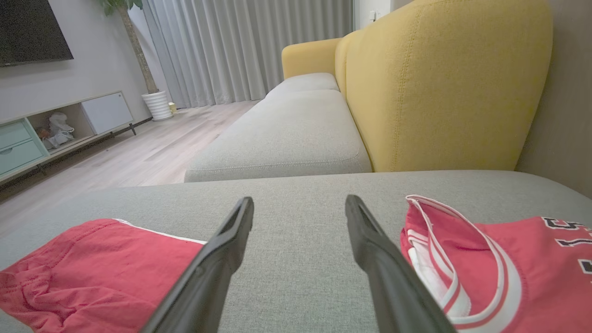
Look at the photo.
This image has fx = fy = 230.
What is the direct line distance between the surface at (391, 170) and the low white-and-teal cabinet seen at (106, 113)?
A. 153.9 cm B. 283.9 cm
B. 283.9 cm
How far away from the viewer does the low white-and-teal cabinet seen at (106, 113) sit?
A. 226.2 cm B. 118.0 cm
A. 226.2 cm
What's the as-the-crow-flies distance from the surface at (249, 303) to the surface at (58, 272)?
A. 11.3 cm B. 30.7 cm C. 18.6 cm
C. 18.6 cm
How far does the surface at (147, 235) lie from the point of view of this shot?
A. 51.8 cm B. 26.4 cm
B. 26.4 cm
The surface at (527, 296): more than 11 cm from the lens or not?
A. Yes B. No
A. Yes
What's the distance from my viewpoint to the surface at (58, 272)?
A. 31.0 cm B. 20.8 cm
B. 20.8 cm
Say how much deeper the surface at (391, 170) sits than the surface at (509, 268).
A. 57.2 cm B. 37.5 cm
B. 37.5 cm
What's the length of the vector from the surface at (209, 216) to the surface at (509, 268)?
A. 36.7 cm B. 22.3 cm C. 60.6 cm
A. 36.7 cm
